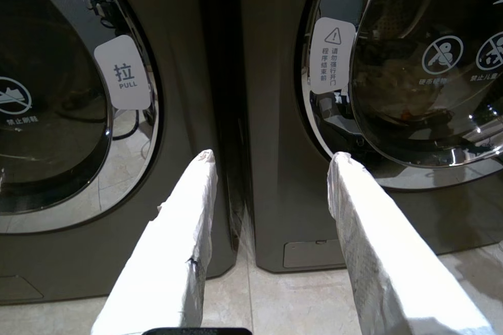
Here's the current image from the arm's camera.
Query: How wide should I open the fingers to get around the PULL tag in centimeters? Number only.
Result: 5.3
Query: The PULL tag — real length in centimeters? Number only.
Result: 9.4
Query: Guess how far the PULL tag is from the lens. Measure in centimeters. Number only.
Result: 41.9
